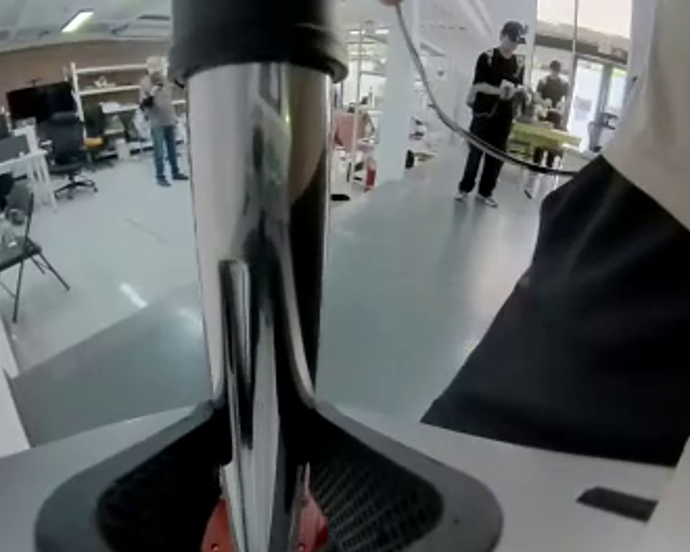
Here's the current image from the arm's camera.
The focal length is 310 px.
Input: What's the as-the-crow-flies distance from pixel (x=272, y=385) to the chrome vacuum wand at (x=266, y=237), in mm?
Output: I'd say 42mm.
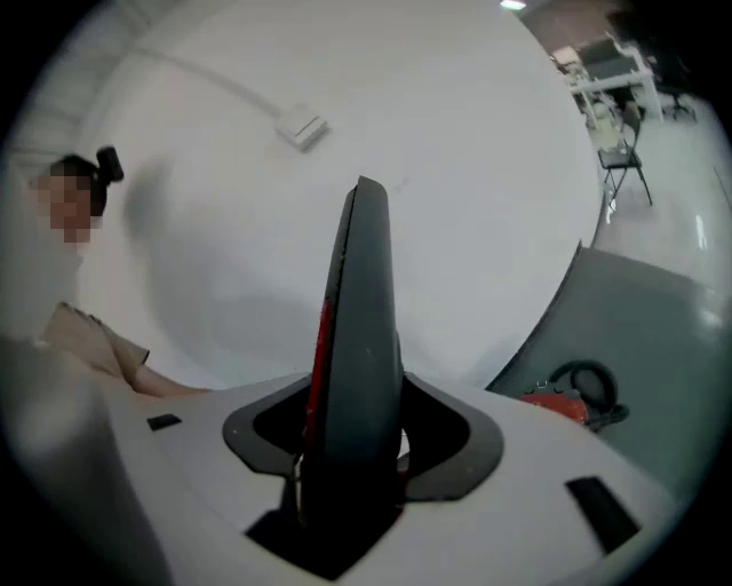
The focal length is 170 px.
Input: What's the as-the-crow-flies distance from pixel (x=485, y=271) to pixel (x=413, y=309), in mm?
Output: I'd say 305mm.
